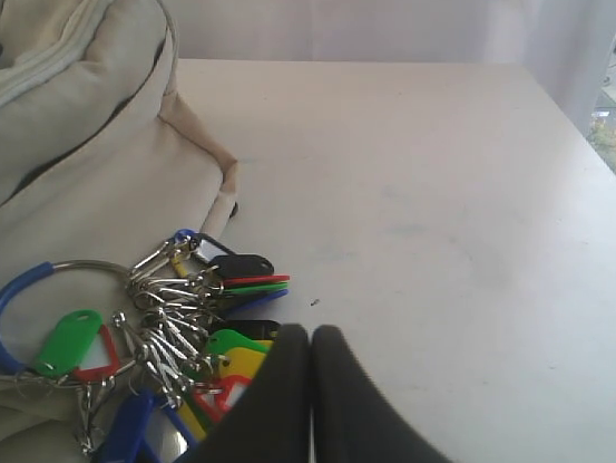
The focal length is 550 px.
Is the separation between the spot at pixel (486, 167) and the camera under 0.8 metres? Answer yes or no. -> Yes.
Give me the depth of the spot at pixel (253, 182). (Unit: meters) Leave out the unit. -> 0.476
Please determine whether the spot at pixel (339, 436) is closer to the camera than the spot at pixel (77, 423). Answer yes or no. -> Yes.
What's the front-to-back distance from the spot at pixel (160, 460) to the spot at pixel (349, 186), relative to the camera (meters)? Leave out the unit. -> 0.204
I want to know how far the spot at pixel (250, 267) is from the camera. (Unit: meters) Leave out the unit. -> 0.359
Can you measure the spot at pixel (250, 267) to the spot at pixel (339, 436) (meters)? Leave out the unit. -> 0.285
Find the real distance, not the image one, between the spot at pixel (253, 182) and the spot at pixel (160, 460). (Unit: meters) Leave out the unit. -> 0.259
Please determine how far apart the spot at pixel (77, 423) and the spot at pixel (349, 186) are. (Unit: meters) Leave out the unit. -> 0.279
